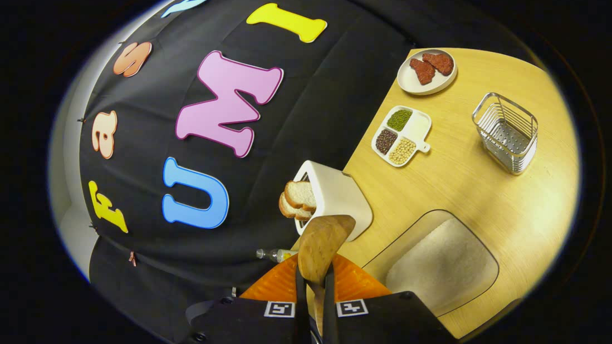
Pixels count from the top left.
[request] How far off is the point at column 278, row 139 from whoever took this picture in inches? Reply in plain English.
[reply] Looks like 23.7 inches.
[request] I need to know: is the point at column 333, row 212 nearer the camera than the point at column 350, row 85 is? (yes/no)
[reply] Yes
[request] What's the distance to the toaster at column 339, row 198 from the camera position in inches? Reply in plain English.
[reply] The depth is 15.0 inches.
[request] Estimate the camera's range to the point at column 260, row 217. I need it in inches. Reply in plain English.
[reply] 27.4 inches or so.
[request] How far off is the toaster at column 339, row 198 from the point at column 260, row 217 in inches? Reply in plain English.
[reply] It's about 17.2 inches.
